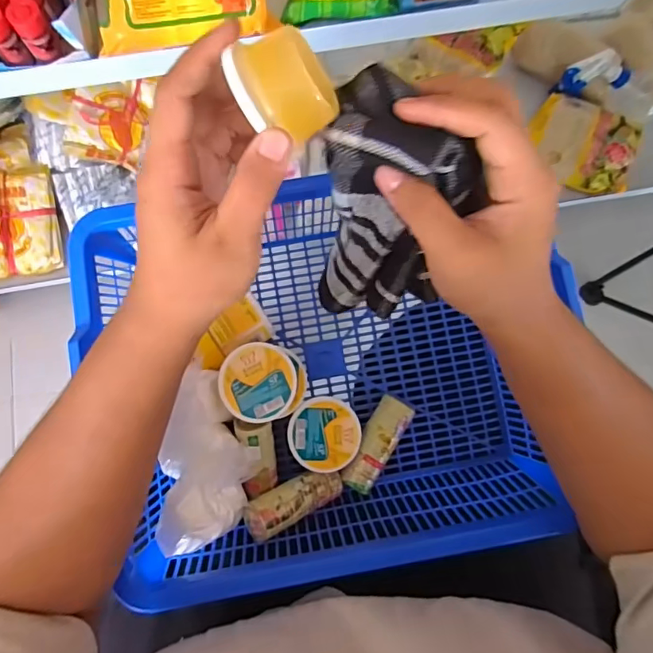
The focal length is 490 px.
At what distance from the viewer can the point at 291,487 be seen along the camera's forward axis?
1.258ft

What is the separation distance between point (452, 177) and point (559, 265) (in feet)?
0.491

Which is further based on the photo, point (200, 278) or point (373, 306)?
point (373, 306)

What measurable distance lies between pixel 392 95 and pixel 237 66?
0.247 feet

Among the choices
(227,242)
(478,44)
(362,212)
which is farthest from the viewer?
(478,44)

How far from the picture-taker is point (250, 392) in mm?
361

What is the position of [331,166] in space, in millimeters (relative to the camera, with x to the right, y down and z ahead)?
(2, -84, 248)

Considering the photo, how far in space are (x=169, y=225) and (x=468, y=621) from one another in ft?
0.906

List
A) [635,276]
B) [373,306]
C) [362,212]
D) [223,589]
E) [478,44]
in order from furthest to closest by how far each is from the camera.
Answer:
[635,276] > [478,44] > [223,589] > [373,306] > [362,212]

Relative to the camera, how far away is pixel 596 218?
90.1 centimetres

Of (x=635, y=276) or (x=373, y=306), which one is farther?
(x=635, y=276)

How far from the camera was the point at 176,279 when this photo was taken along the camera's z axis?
226mm

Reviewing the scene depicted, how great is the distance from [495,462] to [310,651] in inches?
8.70

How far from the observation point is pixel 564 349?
0.276 meters

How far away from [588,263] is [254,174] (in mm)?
877

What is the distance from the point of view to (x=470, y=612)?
315 mm

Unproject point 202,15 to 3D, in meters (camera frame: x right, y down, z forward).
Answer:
(-0.095, -0.237, 0.348)

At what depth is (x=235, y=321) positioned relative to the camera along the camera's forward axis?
15.04 inches

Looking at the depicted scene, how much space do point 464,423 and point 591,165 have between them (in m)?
0.634

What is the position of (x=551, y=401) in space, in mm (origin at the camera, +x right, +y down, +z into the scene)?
(128, 41, 297)

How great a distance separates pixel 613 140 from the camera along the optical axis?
84.9 cm

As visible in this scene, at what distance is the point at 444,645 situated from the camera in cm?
28.2

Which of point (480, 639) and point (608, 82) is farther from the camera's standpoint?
point (608, 82)
